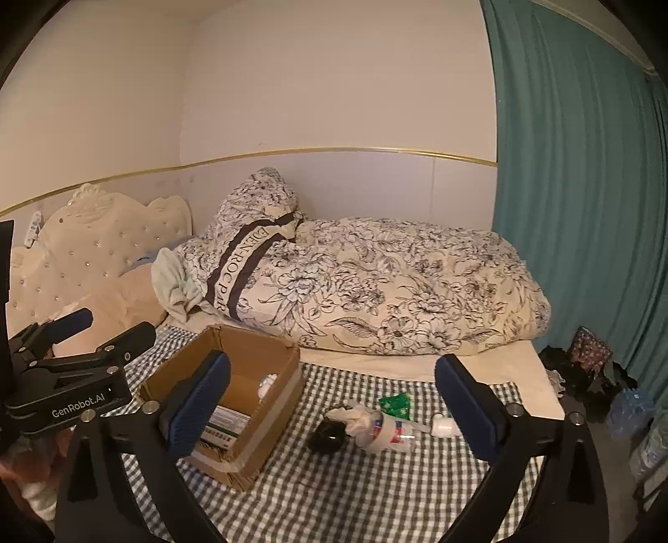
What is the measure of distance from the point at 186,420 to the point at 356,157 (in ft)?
4.365

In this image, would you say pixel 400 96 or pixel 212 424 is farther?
pixel 400 96

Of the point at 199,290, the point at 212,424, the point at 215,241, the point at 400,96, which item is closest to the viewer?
the point at 212,424

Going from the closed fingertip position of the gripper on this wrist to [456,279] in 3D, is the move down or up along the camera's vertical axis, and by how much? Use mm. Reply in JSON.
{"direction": "up", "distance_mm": 40}

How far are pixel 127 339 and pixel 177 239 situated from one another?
1.764 meters

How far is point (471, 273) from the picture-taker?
70.8cm

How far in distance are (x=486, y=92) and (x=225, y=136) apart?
60.86 inches

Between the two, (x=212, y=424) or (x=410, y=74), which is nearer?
(x=212, y=424)

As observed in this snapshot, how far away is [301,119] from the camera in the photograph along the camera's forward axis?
120.9 cm

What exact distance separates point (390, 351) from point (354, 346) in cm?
9.6

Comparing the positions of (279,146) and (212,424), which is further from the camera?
(279,146)

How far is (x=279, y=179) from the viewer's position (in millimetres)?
1152

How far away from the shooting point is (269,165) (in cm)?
136.1

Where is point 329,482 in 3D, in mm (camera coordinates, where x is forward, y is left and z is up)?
(342, 7, -344)

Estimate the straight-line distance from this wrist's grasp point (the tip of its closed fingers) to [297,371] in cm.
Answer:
38.1

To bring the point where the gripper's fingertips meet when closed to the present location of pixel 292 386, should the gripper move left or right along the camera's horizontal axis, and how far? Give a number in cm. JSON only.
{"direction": "left", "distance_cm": 7.8}

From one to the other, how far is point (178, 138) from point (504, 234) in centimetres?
225.6

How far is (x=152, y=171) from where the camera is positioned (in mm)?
1337

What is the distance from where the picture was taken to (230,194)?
1019 mm

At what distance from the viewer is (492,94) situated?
32.98 inches

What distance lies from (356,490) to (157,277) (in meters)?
0.905

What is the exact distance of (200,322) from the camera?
81.1 cm

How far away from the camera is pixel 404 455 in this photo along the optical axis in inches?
15.22

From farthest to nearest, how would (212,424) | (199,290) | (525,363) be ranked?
(199,290) → (525,363) → (212,424)

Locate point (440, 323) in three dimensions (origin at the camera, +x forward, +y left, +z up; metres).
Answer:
(0.629, -0.279, -0.111)

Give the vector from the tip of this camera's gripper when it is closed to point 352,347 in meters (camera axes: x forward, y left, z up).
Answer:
(0.529, -0.047, -0.138)

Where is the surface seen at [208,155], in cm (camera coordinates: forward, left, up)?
(146.7, 85.5, 85.7)
